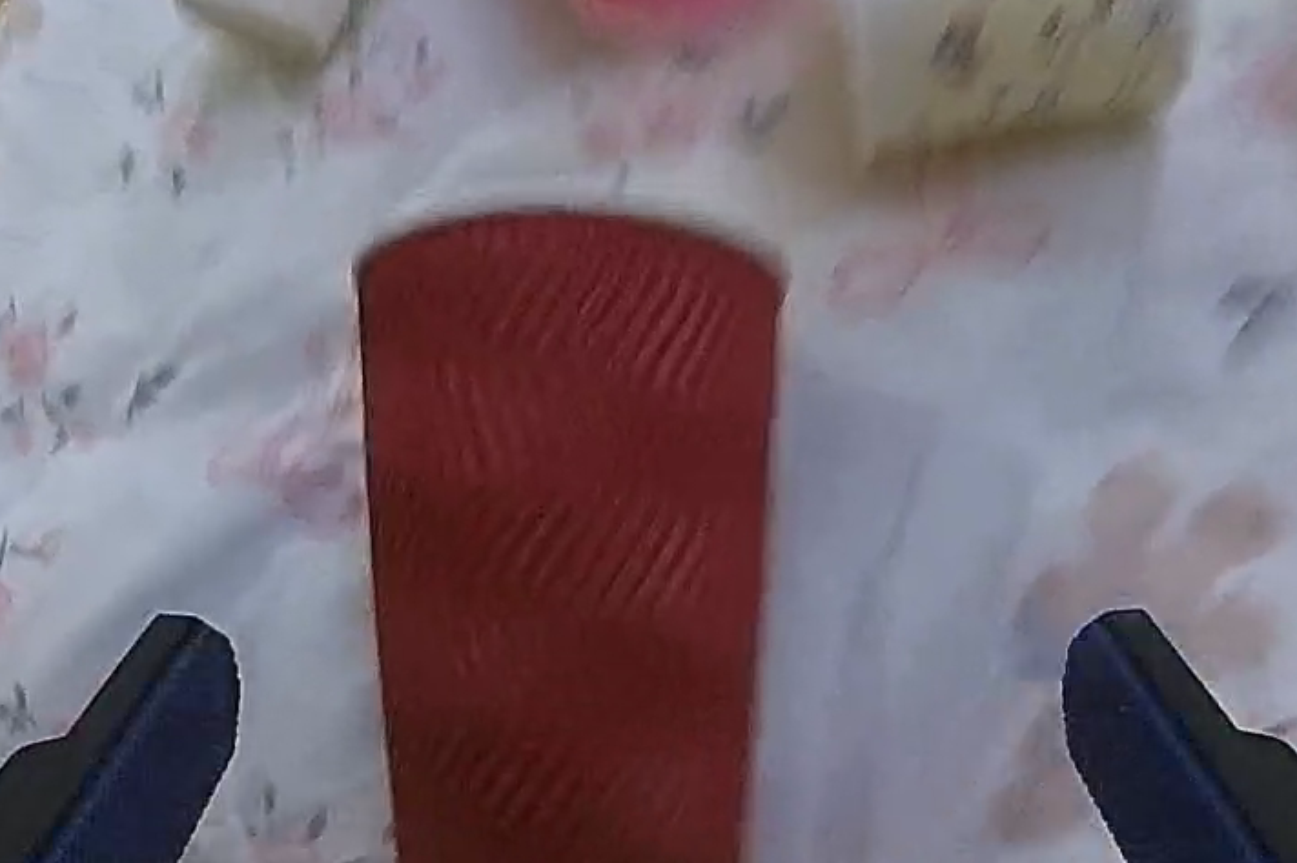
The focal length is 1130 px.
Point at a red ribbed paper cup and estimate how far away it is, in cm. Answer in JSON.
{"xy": [569, 603], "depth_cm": 17.0}
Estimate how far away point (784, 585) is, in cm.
22.3
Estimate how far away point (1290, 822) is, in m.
0.07
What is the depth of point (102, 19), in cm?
36.2
